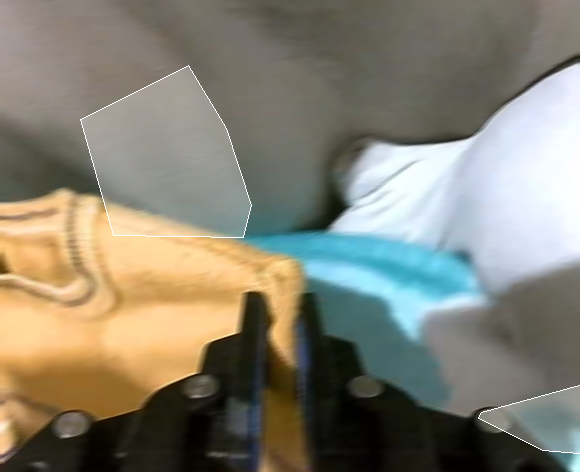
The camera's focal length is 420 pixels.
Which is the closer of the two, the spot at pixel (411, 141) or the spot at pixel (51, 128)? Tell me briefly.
The closer one is the spot at pixel (51, 128).
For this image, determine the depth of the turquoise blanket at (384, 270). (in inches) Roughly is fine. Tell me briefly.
10 inches.
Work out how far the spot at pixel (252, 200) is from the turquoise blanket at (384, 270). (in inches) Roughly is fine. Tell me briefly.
It's about 4 inches.
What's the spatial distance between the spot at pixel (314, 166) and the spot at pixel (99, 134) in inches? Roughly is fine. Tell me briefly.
About 5 inches apart.
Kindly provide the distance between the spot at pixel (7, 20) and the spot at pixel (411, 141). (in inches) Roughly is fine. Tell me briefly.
Just about 9 inches.
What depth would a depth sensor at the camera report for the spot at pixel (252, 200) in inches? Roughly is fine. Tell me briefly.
11 inches from the camera.
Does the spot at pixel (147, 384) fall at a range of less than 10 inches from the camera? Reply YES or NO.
YES
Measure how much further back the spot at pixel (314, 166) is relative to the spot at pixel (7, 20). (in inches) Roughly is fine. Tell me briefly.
Approximately 5 inches.
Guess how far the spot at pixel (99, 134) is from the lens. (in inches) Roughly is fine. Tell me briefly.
Looks like 9 inches.
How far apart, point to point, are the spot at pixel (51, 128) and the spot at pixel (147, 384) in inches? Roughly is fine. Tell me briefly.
That's roughly 6 inches.
